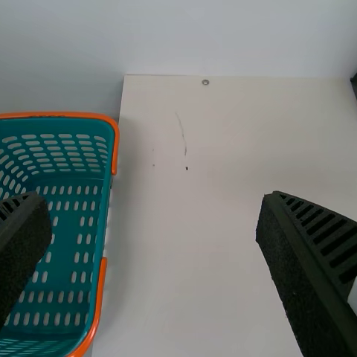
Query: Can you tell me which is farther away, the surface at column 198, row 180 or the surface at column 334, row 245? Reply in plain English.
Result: The surface at column 198, row 180 is further away.
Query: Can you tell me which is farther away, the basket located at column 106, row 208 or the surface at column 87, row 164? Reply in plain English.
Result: The surface at column 87, row 164 is further away.
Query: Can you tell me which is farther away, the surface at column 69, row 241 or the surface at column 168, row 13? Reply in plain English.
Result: The surface at column 69, row 241 is further away.
